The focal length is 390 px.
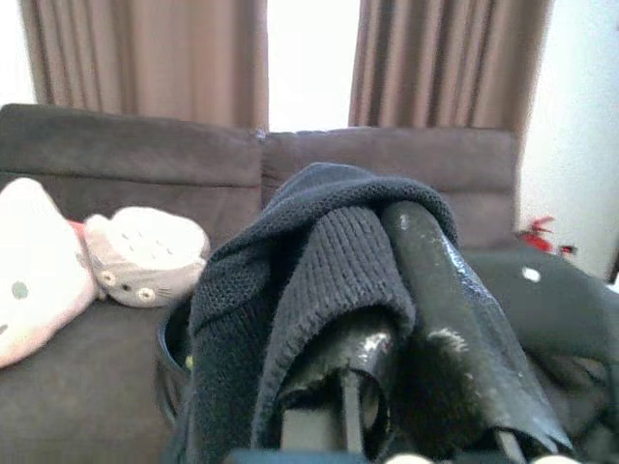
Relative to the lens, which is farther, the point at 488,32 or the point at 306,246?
the point at 488,32

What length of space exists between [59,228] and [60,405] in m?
0.382

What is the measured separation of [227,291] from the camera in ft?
0.263

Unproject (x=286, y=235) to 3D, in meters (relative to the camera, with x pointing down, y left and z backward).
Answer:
(0.002, 0.005, -0.078)

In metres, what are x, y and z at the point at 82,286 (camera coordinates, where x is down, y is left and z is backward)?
(0.133, 0.508, -0.877)

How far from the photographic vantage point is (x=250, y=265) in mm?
80

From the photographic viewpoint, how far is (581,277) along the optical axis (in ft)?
2.298

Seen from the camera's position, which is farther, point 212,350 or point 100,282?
point 100,282

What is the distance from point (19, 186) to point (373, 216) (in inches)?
42.23

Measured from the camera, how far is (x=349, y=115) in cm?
140.6

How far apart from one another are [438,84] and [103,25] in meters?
1.146

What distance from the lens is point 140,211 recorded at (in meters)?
0.974

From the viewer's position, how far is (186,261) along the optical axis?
93.8cm

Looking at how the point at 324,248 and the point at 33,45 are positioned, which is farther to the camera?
the point at 33,45

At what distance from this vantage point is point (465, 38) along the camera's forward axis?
4.287 feet

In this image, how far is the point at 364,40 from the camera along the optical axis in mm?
1323

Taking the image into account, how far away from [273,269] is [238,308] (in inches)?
0.42

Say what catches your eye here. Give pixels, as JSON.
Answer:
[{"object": "dark knit garment", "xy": [290, 280]}]
